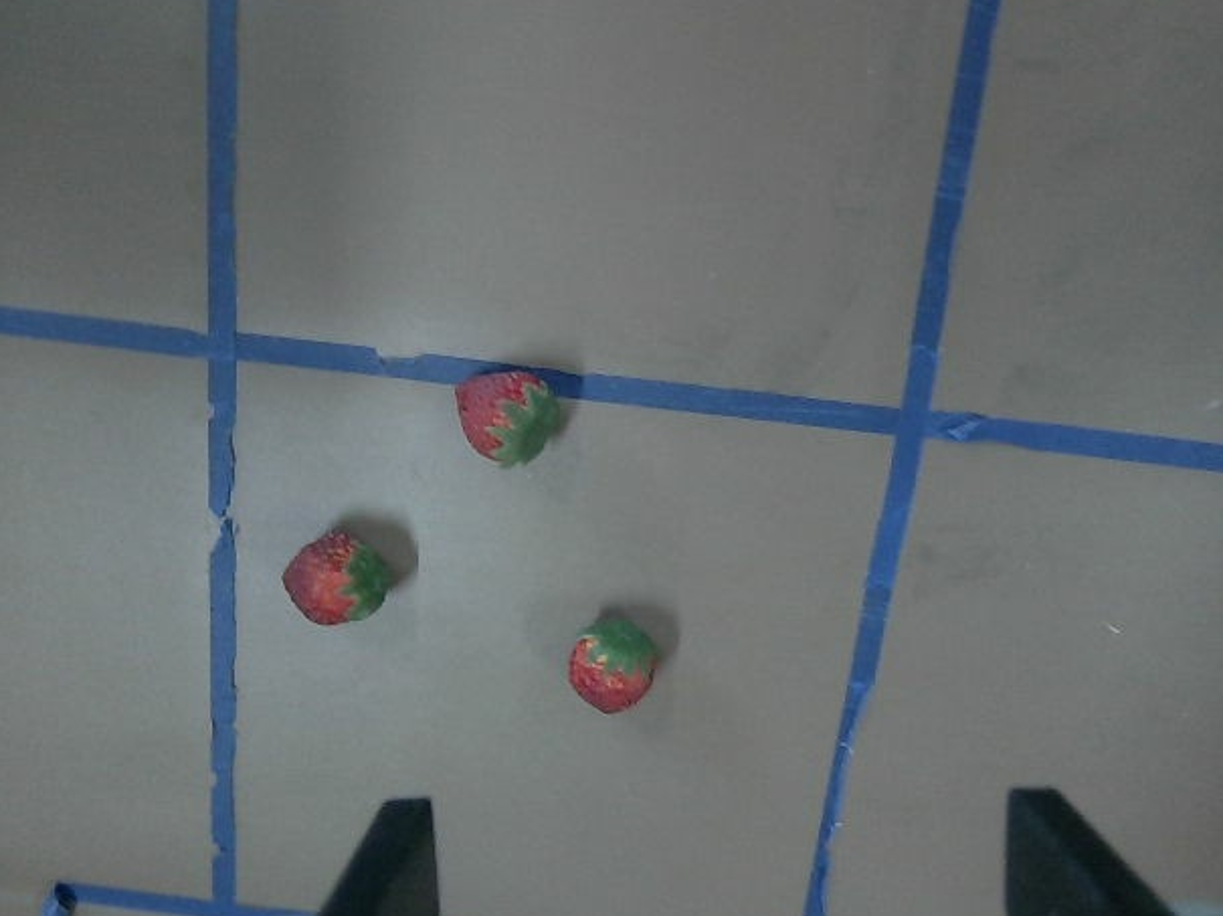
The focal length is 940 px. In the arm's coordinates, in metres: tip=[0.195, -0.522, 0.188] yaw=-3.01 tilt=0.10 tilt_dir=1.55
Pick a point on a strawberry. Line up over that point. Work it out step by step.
Strawberry: at (338, 577)
Going straight down, the gripper lands at: (689, 536)
Error right in the picture ~ -0.120 m
Error up in the picture ~ -0.005 m
Picture right, in the arm's axes = (cos(yaw), sin(yaw)) = (cos(-3.01), sin(-3.01)) = (-0.991, -0.131)
Picture up, in the arm's axes = (-sin(yaw), cos(yaw)) = (0.131, -0.991)
Move = error right * picture right + error up * picture up = -0.120 * (-0.991, -0.131) + (-0.005) * (0.131, -0.991) = (0.118, 0.021) m
New position = tip + move = (0.195, -0.522) + (0.118, 0.021) = (0.313, -0.501) m
Distance to move = sqrt(0.118**2 + 0.021**2) = 0.120 m
Already lined up (within 0.02 m)? 0.120 >= 0.02, so no
